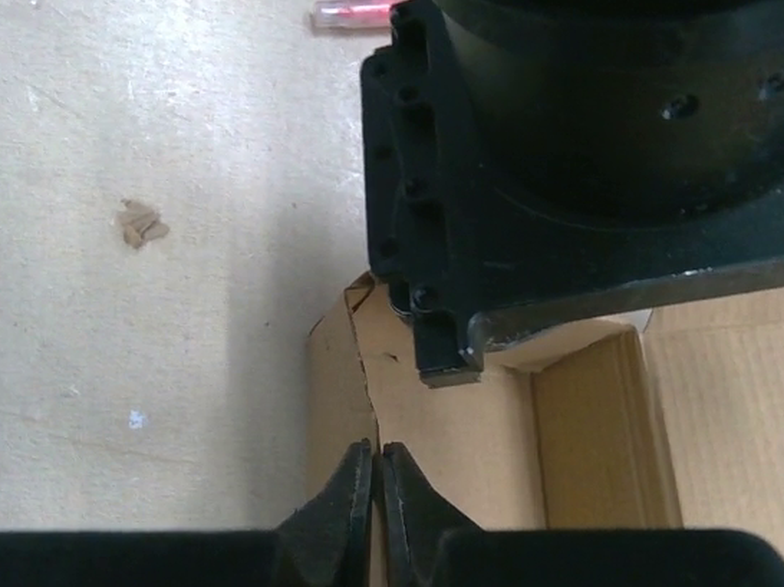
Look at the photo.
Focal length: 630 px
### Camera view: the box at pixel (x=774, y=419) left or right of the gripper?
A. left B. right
B.

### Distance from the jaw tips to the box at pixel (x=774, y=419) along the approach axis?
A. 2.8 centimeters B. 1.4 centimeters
A.

